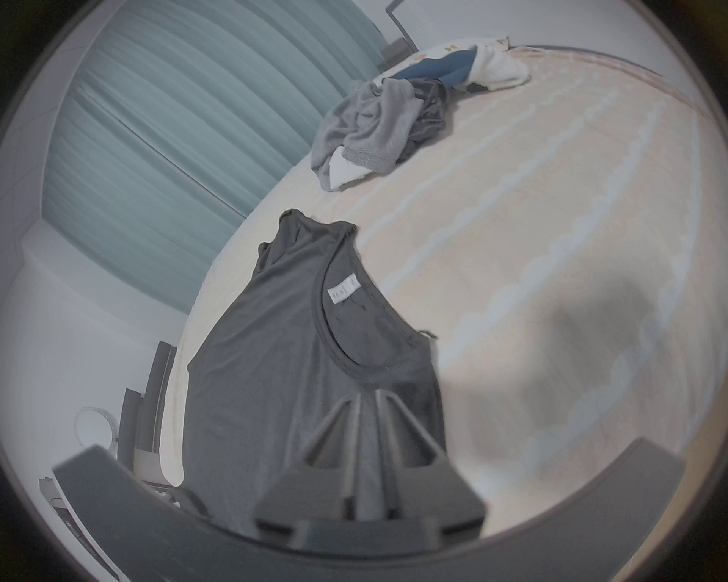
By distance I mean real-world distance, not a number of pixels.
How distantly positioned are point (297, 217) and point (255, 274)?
0.486 ft

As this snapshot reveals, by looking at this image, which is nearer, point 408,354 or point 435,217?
point 408,354

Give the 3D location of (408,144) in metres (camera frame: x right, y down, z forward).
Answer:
(0.064, -0.210, 0.238)

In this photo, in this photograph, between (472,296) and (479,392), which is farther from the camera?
(472,296)

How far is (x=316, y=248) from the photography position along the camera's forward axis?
0.843 feet

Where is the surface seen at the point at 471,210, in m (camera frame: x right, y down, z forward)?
(0.094, -0.070, 0.150)

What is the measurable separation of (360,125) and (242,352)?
405mm

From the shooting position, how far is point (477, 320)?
0.111 metres

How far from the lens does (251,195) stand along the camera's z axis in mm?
1330

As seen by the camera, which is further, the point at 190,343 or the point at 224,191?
the point at 224,191

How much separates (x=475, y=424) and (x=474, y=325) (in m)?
0.057

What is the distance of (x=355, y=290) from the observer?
0.184 meters

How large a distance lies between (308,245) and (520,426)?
0.287 meters

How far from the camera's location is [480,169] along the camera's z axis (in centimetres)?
16.4

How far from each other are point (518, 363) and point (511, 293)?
43mm

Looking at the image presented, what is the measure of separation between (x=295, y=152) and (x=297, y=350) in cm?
151.9

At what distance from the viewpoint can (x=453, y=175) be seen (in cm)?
18.4

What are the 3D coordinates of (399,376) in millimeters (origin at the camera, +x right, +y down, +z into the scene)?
(23, 55, 121)

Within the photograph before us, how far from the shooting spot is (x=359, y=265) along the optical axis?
19.5 cm

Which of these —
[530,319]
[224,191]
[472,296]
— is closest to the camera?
[530,319]

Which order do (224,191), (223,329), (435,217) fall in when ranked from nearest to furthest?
(435,217) < (223,329) < (224,191)

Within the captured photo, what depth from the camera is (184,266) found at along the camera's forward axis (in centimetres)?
155.5

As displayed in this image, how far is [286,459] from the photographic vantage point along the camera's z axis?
0.456 feet
